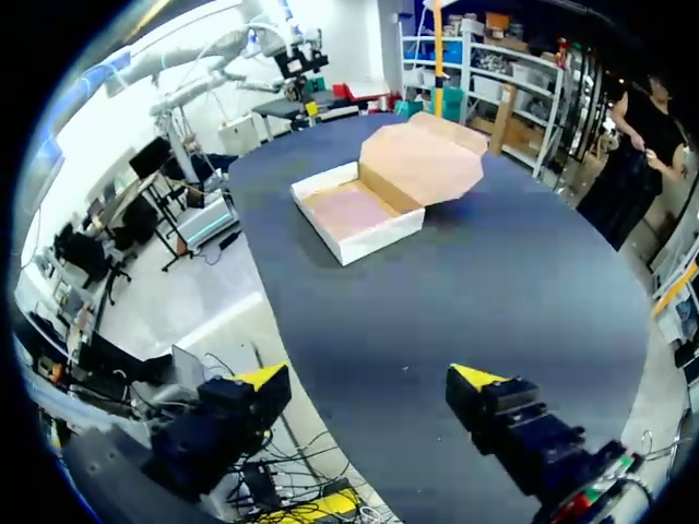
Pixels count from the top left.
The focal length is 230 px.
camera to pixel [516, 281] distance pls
11.2 in
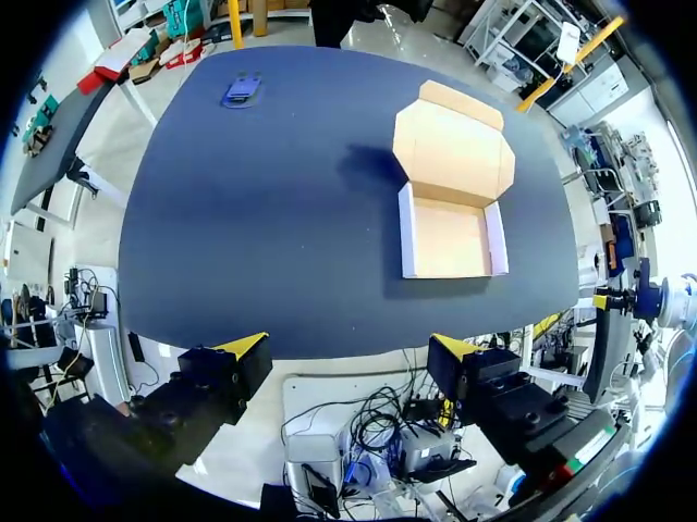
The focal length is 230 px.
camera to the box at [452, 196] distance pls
14.2 in
